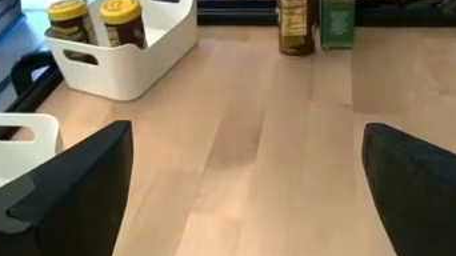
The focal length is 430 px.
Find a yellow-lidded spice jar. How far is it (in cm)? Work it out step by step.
Pixel: (120, 11)
Endpoints: (106, 25), (141, 21)
Apparent span = sqrt((141 - 106)**2 + (25 - 21)**2) = 35 px
True span ~ 4.2 cm
Distance = focal length * true span / apparent span = 430 * 4.2 / 35 = 51.6 cm
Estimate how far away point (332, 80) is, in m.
0.52
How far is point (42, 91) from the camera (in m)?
0.56
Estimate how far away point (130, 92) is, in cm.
53.1
